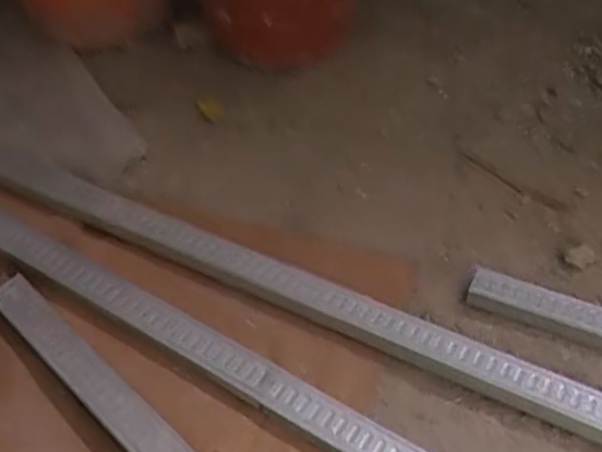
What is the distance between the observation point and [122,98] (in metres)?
0.942

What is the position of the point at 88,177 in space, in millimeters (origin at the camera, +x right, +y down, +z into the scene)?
(-232, -53, 787)

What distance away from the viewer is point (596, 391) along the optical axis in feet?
1.775

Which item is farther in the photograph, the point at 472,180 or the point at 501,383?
the point at 472,180

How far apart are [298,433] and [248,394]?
0.180ft

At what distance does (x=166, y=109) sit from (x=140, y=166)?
13.6cm

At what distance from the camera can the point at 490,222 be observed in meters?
0.685

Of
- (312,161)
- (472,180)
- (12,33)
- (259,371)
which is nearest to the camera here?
(259,371)

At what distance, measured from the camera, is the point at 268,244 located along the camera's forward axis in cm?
70.9

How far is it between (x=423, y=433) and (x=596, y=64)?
51.5cm

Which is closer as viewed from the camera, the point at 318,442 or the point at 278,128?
the point at 318,442

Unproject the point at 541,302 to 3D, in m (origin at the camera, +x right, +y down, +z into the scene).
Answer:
(0.212, 0.068, 0.598)

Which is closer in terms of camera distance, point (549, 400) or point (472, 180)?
point (549, 400)

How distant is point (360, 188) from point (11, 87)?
0.497m

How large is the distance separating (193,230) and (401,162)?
24.3 centimetres

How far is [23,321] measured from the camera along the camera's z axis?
65.4cm

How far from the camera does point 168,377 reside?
23.89 inches

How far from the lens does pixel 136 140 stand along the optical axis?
83.1 cm

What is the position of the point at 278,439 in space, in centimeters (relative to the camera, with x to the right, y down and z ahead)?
(-1.8, 17.2, 56.3)

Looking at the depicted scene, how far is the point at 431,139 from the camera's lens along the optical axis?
2.579 feet

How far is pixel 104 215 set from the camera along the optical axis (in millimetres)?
724

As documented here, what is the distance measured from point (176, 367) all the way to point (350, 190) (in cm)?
29.2

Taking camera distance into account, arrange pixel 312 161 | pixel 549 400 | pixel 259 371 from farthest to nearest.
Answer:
pixel 312 161 → pixel 259 371 → pixel 549 400
